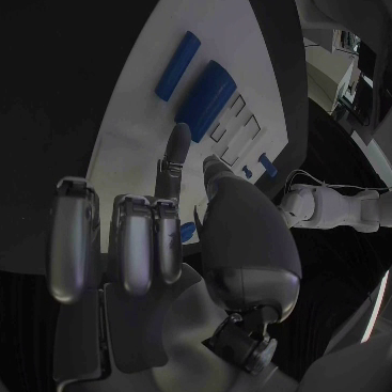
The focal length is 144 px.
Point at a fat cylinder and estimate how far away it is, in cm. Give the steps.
Pixel: (206, 103)
Endpoints: (189, 91), (219, 112)
Size in the image = sqrt((219 - 189)^2 + (112 - 91)^2) = 37 px
Real size: about 3.1 cm
Distance = focal length * real size / size in the image = 144 * 3.1 / 37 = 12.1 cm
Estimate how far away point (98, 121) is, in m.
0.116
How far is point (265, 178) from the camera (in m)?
0.380
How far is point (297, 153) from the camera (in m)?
0.404
